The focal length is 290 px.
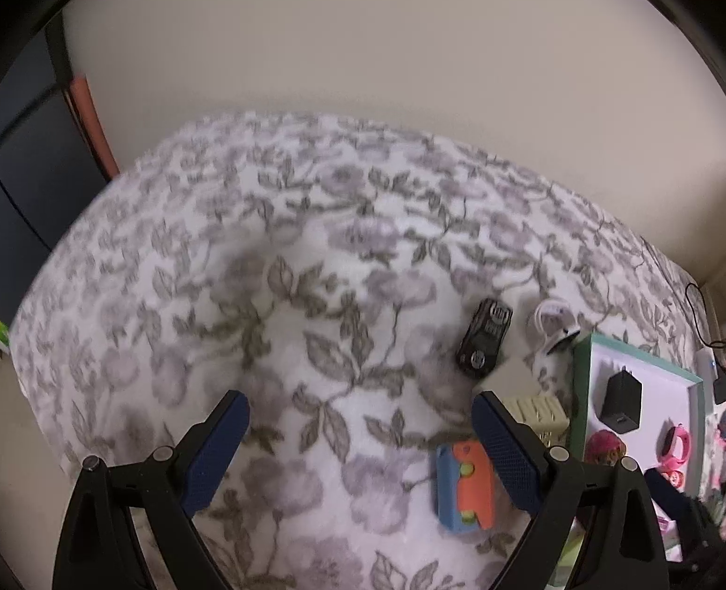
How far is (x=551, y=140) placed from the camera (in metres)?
0.352

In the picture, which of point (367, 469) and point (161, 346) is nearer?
point (367, 469)

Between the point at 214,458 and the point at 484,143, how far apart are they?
0.528m

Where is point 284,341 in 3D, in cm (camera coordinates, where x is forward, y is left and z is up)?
(23.1, 6.5, -3.8)

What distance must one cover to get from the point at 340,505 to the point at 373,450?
1.91 inches

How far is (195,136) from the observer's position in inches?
18.35

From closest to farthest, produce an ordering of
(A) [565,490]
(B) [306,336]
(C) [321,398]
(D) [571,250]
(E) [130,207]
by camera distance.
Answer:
(A) [565,490] → (C) [321,398] → (B) [306,336] → (D) [571,250] → (E) [130,207]

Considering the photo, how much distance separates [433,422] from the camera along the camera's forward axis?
7.77 inches

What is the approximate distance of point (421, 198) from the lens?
329mm

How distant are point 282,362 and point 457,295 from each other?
0.547 ft

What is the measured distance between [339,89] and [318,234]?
35.3 cm

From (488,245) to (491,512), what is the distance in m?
0.257

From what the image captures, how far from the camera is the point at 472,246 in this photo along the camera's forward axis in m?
0.289

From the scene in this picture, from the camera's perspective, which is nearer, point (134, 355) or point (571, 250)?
point (134, 355)

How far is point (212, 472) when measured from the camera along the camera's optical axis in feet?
0.226

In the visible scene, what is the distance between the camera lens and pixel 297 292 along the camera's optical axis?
256 mm

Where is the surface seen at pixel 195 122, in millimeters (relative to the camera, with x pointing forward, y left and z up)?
(517, 402, 428)

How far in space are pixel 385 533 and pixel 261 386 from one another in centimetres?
15.0

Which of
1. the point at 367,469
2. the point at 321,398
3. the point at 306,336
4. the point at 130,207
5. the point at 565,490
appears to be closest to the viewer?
the point at 565,490

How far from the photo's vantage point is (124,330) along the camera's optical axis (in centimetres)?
23.1

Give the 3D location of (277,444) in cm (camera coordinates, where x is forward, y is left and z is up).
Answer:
(18.6, 6.4, -11.0)

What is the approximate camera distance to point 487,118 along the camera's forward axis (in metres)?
0.378

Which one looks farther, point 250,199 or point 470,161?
point 470,161
